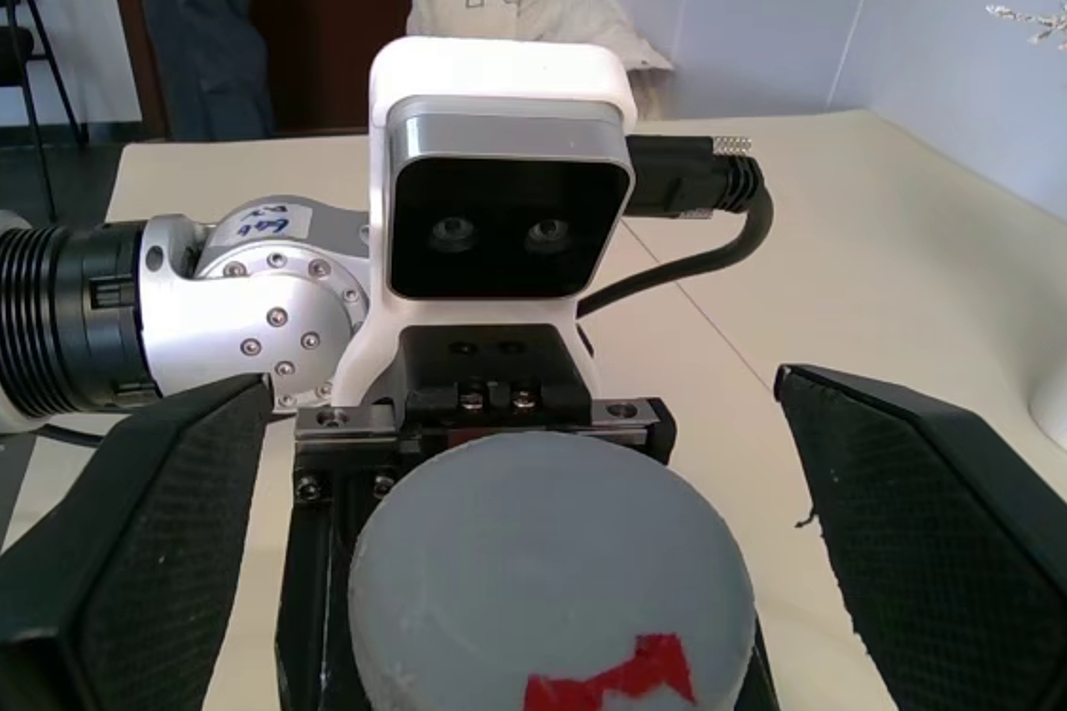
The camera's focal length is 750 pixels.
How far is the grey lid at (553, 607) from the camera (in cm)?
7.5
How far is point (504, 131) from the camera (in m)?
0.12
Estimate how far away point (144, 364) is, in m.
0.20
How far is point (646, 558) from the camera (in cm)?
7.8
